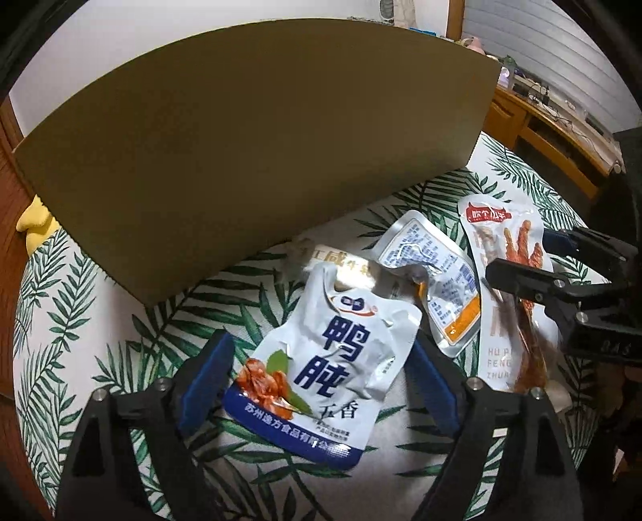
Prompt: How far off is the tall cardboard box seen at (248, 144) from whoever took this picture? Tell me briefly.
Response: That's 8.8 cm.

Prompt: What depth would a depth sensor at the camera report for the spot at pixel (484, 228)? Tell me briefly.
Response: Estimated at 15.7 cm.

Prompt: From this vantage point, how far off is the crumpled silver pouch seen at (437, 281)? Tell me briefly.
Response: I'd say 11.9 cm.

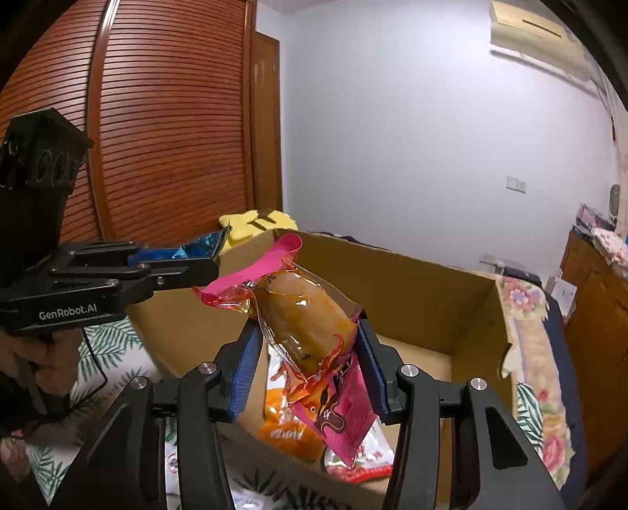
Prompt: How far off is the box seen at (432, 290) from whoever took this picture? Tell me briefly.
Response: That's 25.4 cm.

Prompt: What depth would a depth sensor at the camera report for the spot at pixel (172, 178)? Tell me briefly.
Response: Estimated at 74.8 cm.

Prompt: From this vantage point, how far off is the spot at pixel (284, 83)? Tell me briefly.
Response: I'd say 170.3 cm.

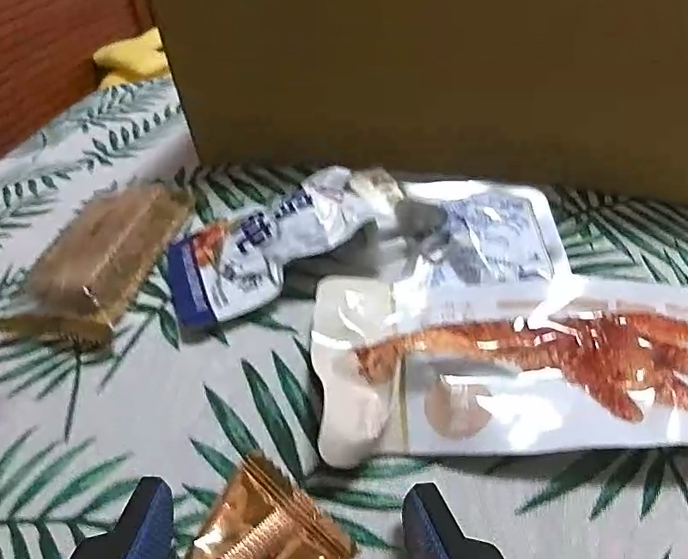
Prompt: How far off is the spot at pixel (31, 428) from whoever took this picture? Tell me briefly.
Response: That's 15.8 cm.

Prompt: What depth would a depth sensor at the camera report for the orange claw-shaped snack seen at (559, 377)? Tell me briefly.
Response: Estimated at 13.7 cm.

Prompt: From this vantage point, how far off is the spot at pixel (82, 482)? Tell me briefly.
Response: I'd say 14.0 cm.

